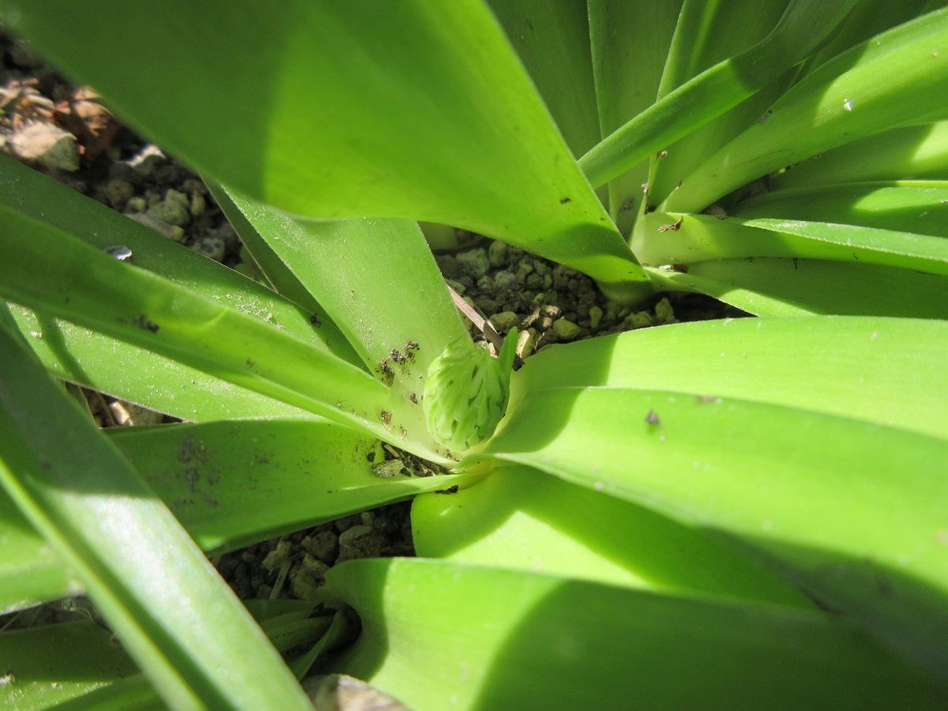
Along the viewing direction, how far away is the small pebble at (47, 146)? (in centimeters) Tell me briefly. Roughly 25.7 centimetres from the viewpoint.
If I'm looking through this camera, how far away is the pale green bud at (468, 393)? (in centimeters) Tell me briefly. About 17.9 centimetres from the camera.
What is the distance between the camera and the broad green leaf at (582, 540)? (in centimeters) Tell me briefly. 16.0 centimetres or so.
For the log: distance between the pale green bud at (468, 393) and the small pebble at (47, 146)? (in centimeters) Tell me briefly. Around 17.4 centimetres.
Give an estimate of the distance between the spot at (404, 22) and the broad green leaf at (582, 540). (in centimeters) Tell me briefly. I'd say 10.2 centimetres.
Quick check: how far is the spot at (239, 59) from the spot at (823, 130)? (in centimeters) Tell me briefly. Approximately 14.1 centimetres.
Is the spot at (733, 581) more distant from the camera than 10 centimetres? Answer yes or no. Yes
